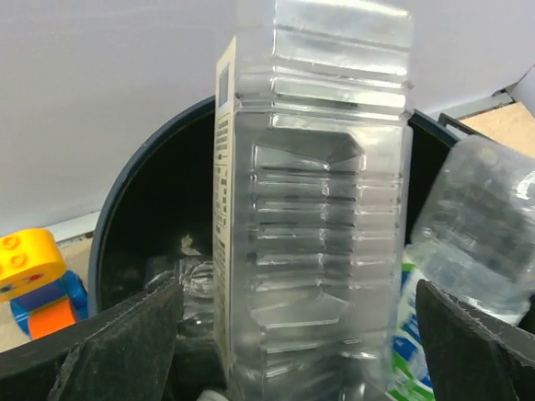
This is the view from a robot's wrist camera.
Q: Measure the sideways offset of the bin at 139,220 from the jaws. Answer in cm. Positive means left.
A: +8.1
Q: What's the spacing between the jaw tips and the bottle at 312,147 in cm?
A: 5.6
